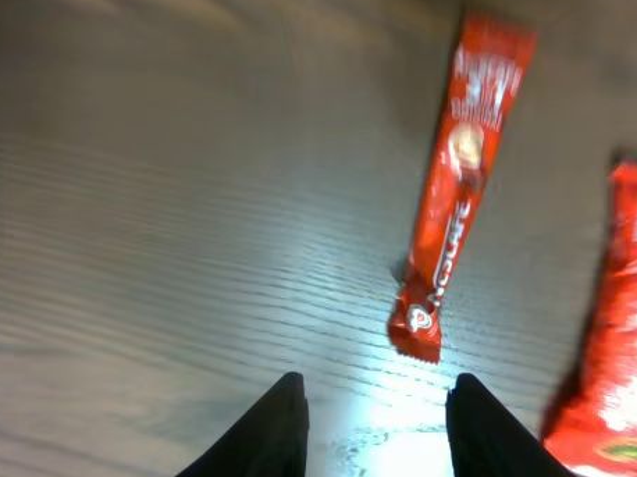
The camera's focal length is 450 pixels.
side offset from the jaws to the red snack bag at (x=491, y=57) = right by 51 mm
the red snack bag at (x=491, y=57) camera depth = 192 mm
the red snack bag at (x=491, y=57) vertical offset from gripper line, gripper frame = up by 57 mm
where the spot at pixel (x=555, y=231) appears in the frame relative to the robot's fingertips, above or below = above
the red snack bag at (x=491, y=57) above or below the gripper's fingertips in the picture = above
